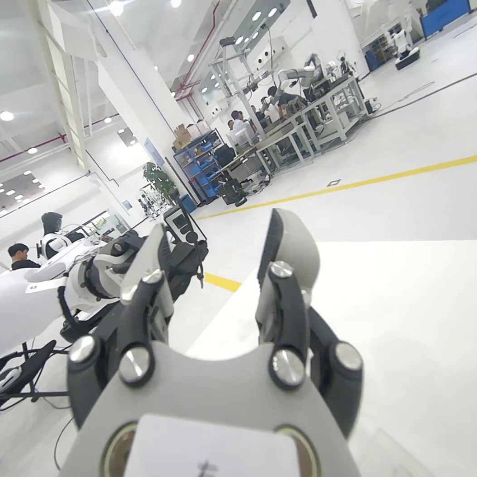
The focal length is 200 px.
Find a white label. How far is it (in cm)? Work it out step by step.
Location: (169, 446)
Endpoints: (133, 445), (295, 445)
Apparent size = 295 − 133 = 162 px
Actual size ≈ 3.4 cm
Distance from the camera = focal length × actual size ÷ apparent size = 200 × 3.4 ÷ 162 = 4.2 cm
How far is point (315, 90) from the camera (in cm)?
326.5
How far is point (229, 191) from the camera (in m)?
3.999
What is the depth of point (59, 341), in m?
2.384
